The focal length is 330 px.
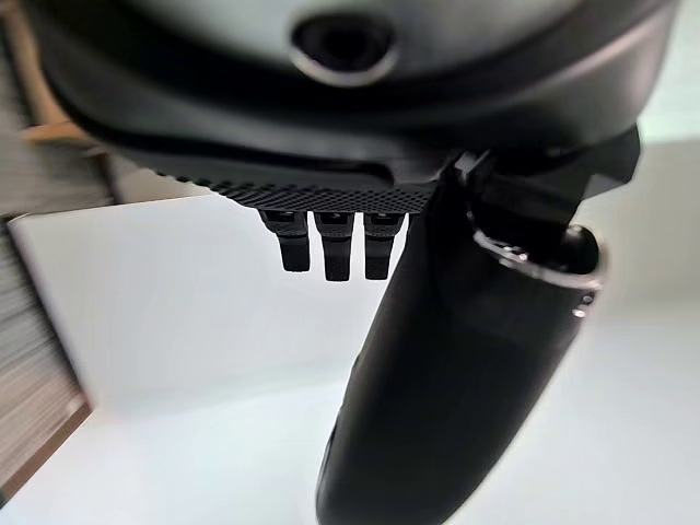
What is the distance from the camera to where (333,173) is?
0.061 metres

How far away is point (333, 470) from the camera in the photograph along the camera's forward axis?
0.091m

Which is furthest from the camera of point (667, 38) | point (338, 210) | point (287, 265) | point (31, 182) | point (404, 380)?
point (31, 182)

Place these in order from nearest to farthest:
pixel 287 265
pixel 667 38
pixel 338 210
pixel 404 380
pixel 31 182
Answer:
pixel 667 38 → pixel 404 380 → pixel 338 210 → pixel 287 265 → pixel 31 182

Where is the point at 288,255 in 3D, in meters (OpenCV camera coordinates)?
(-0.044, -0.011, 0.185)

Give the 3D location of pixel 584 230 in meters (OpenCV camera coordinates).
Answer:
(0.040, -0.008, 0.061)

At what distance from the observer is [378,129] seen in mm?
50

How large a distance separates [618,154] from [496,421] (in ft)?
0.175

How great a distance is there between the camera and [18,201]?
0.930m

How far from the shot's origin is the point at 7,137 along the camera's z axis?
93.0 cm

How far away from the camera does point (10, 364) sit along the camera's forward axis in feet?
2.728

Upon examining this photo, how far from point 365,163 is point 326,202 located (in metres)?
0.035

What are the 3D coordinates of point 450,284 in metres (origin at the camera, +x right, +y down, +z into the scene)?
(0.015, 0.002, 0.059)

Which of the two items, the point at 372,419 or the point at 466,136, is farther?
the point at 372,419

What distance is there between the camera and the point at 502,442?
0.236 feet

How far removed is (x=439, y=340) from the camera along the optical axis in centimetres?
6.3

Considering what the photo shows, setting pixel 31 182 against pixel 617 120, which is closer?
pixel 617 120

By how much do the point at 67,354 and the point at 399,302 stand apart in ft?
4.356

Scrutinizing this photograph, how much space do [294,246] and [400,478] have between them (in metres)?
0.122

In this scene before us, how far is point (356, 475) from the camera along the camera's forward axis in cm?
8.6

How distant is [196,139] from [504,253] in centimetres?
5.4

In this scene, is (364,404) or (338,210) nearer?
(364,404)
